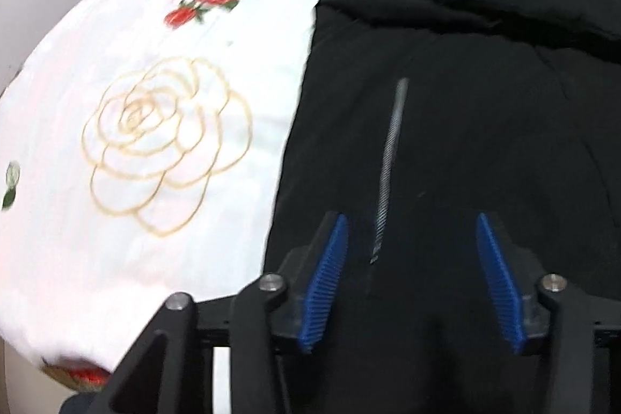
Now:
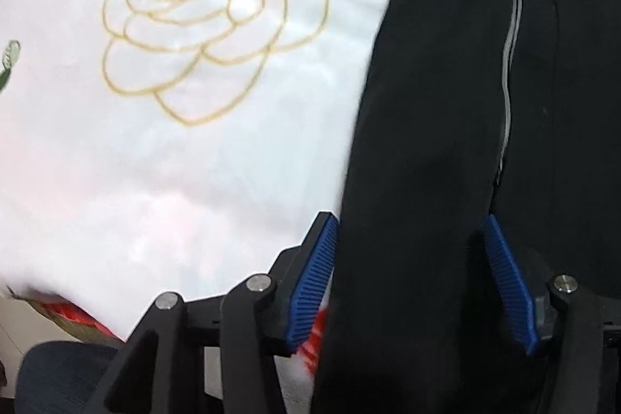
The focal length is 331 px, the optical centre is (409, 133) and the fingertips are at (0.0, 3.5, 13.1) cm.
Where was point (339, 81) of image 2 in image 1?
[262, 193]
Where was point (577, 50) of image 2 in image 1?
[458, 129]
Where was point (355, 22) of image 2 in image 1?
[271, 140]
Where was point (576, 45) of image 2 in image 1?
[457, 125]
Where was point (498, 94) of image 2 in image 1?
[377, 189]
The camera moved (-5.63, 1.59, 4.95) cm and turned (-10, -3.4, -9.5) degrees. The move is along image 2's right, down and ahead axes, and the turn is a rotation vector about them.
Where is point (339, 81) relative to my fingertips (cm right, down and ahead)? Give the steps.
Same point in image 1: (262, 193)
Lens distortion: too large to triangulate
Depth: about 18.0 cm
Right of the camera = (x - centre x) * depth / focal length = (339 - 409) * 18.0 / 331 = -3.8 cm
Down from the camera = (y - centre y) * depth / focal length = (81 - 133) * 18.0 / 331 = -2.8 cm
Offset = (right, down, depth) - fingertips = (-3.8, -2.8, 18.0) - (0.0, 3.5, 13.1) = (-3.8, -6.3, 4.9) cm
Is that point where the fingertips would close? no
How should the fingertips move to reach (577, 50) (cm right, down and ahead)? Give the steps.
Same point in image 1: (458, 129)
Lens distortion: too large to triangulate
Depth: about 19.2 cm
Right of the camera: about 11.0 cm
Down from the camera: about -5.4 cm
Offset = (right, down, depth) - fingertips = (11.0, -5.4, 19.2) - (0.0, 3.5, 13.1) = (11.0, -8.9, 6.1) cm
Is that point where the fingertips would close? no
